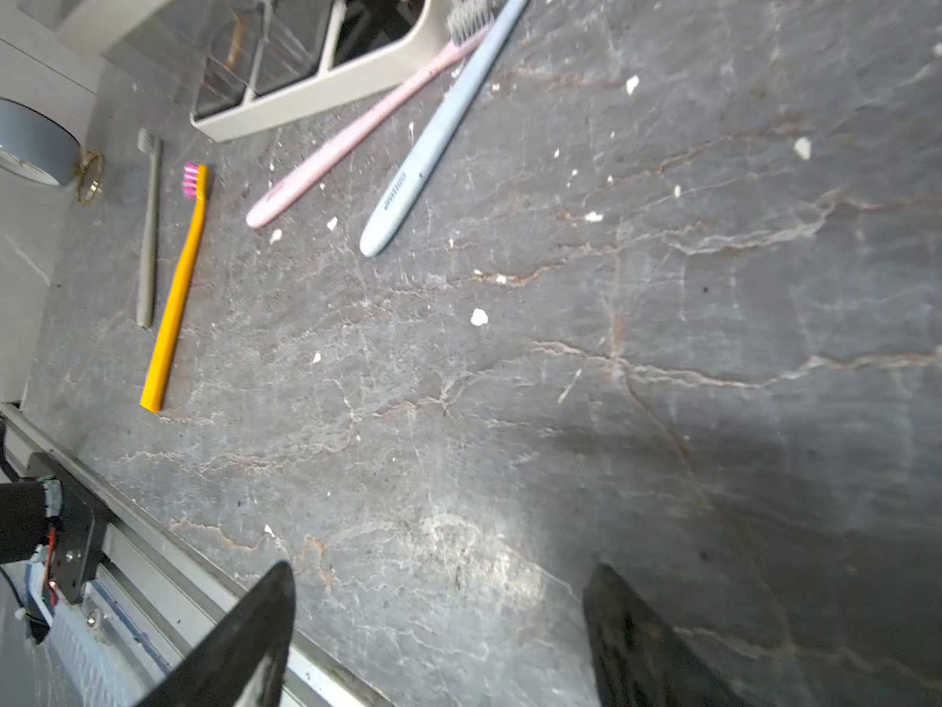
What lateral and vertical jog brings the TCP onto the line toward the pink toothbrush seen at column 354, row 131 (cm)?
left by 5.3 cm, up by 9.3 cm

how far in front of the tool tip is the yellow toothbrush seen at column 178, row 287, along the approach
Measure in cm.
22.2 cm

lateral delta fingertips to the yellow toothbrush seen at column 178, row 287
Measure in cm.
left by 20.4 cm

The pink toothbrush seen at column 354, row 131: how far in front of the fingers, along the direction the hand points (cm)?
18.2 cm

